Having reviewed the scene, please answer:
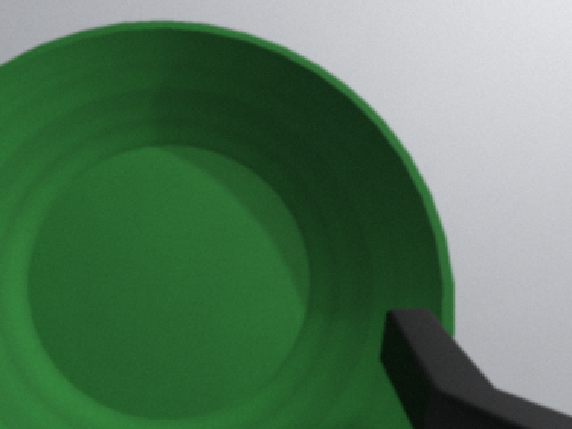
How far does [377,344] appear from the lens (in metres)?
0.123

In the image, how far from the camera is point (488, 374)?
5.65 inches

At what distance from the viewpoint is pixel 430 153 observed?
168mm

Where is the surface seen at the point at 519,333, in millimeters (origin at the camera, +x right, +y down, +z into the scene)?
(68, 35, 151)

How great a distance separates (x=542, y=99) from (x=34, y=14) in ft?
0.617

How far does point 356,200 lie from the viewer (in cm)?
13.8

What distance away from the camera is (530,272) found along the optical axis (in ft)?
0.523

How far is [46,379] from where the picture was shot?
0.109 metres

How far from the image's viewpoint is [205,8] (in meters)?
0.171

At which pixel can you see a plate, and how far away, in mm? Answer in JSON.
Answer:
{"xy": [157, 304], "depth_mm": 124}

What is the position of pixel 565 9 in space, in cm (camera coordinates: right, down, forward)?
(11.2, -8.4, 21.0)

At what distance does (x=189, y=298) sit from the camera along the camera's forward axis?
0.127 m

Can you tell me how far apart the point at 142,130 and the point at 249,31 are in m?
0.061
